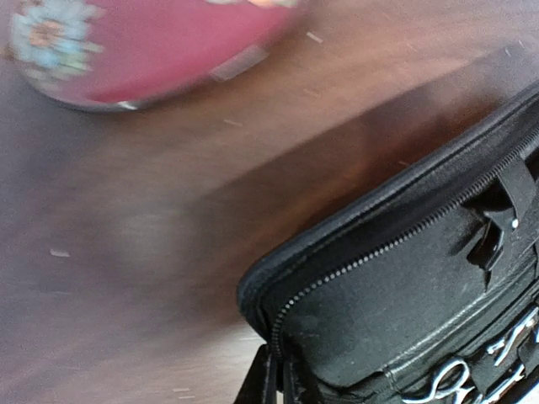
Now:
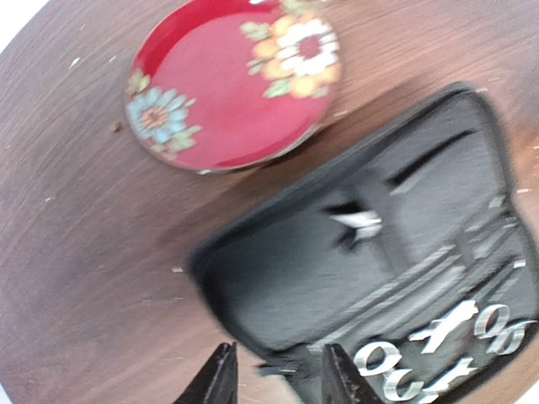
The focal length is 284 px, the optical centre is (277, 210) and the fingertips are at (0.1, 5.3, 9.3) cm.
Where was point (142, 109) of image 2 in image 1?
[35, 22]
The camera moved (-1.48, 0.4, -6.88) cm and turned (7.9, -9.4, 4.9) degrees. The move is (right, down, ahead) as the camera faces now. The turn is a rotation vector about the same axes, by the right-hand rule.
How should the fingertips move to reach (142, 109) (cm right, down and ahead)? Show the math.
In image 1: (35, 22)
Lens distortion: too large to triangulate
Depth ≈ 18.5 cm
Right of the camera ≈ -9.9 cm
Down from the camera ≈ -7.4 cm
Offset = (right, down, depth) - fingertips = (-9.9, -7.4, 18.5) - (0.1, 5.3, 9.3) = (-10.0, -12.7, 9.2) cm
Between the fingers? no
